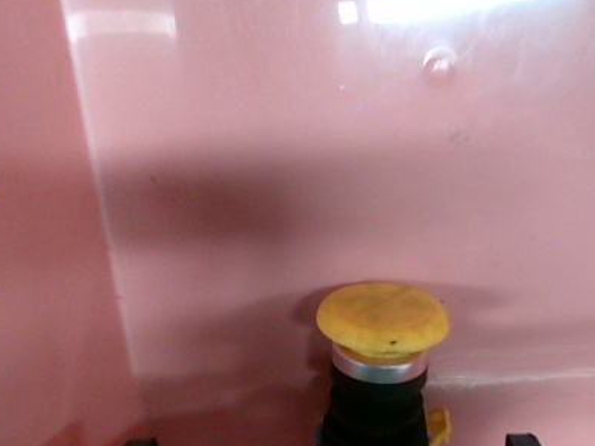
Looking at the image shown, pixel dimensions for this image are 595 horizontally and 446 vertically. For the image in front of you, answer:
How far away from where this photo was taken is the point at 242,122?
18.3cm

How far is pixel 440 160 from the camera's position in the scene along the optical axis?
178 millimetres

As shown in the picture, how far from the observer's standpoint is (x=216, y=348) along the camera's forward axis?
0.20 meters

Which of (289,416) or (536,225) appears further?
(289,416)

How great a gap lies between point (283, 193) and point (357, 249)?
0.03 metres

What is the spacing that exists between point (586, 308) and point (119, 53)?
16.7cm

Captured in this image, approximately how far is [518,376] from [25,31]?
0.596 ft

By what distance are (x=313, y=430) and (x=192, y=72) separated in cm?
12.5

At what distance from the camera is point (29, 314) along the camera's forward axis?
0.16 m

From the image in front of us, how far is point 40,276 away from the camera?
0.551ft

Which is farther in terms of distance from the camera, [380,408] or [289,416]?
[289,416]

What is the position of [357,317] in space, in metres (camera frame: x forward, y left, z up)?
(0.163, -0.017, -0.027)

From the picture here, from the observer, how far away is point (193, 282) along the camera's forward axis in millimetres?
196

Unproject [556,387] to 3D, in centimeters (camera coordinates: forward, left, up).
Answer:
(18.9, -8.8, -5.6)

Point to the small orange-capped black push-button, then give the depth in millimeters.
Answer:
(377, 416), 166 millimeters

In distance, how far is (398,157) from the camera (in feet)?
0.59

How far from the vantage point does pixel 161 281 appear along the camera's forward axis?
198 mm
